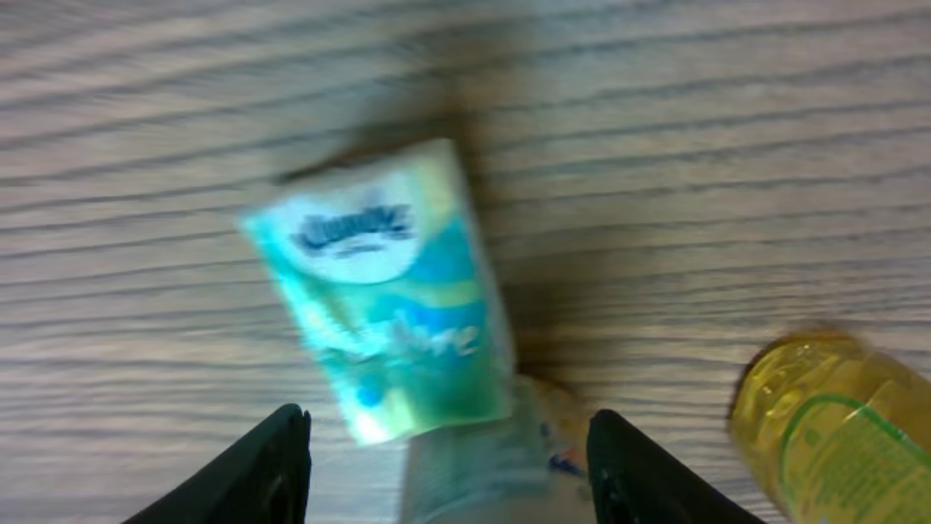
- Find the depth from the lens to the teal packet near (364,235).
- 10.6 centimeters
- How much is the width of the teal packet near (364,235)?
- 5.0 centimeters
